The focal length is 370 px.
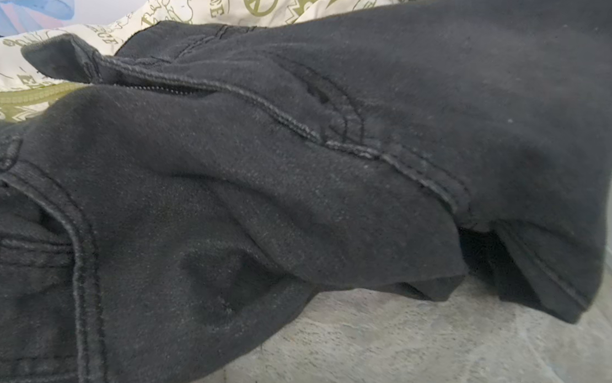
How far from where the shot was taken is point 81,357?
109 mm

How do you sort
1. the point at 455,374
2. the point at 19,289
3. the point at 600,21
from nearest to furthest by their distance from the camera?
the point at 19,289
the point at 455,374
the point at 600,21

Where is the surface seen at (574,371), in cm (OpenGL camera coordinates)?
(13.0, -8.6, -21.6)

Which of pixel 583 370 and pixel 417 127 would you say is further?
pixel 583 370

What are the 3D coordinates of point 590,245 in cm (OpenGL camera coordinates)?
(10.2, -2.1, -16.8)

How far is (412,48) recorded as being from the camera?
0.580 ft

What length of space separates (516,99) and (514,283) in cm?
8.3

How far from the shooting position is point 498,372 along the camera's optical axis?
0.206m

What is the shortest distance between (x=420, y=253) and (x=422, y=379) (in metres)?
0.077

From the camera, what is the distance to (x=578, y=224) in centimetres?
16.6

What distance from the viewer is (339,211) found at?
0.139 metres

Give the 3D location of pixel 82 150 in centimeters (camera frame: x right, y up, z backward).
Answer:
(-8.2, 1.5, -12.4)

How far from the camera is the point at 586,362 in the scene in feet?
0.725

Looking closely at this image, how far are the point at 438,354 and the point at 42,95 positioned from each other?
26.9 cm

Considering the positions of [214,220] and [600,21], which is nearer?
[214,220]

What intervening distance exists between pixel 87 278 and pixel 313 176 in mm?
90

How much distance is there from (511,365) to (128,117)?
0.215m

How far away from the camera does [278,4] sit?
33.7 cm

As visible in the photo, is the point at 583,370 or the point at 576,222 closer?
the point at 576,222

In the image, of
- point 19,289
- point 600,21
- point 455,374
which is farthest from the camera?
point 600,21

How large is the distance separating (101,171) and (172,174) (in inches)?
1.06

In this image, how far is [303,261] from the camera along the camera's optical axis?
0.485 feet

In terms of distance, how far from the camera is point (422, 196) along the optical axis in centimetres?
14.6
